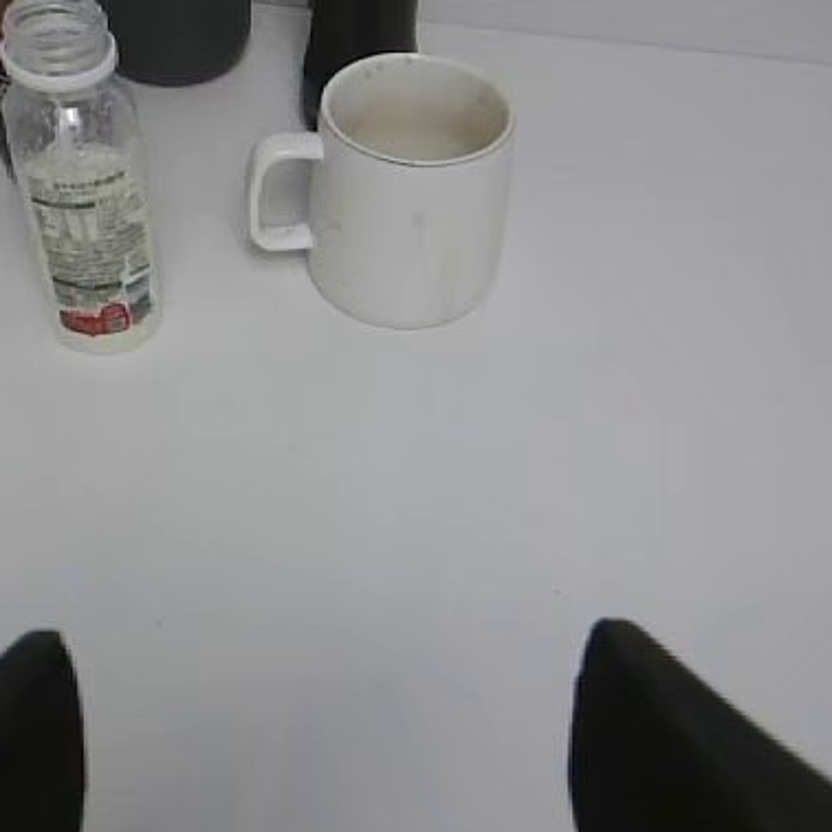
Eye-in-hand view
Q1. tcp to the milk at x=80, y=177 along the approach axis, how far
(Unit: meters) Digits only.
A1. 0.308

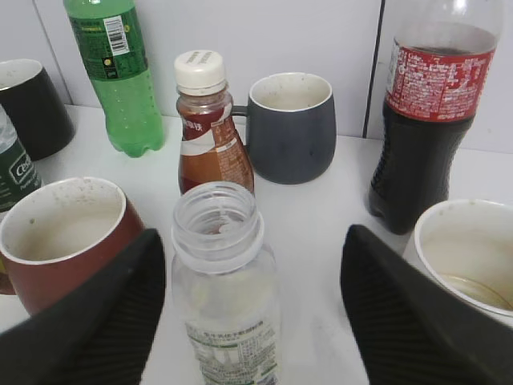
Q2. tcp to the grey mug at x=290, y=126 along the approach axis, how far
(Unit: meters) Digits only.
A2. 0.220

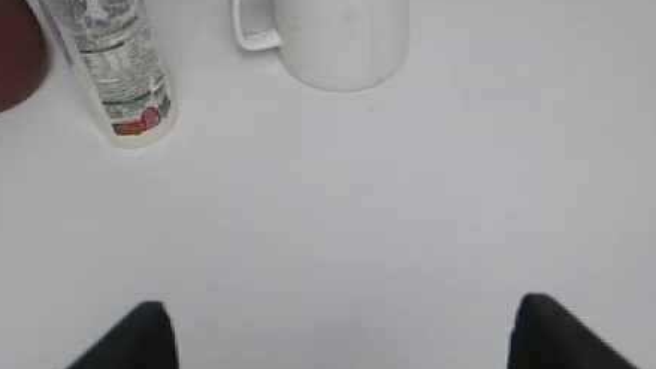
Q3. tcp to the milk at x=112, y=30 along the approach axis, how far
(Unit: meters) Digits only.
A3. 0.300

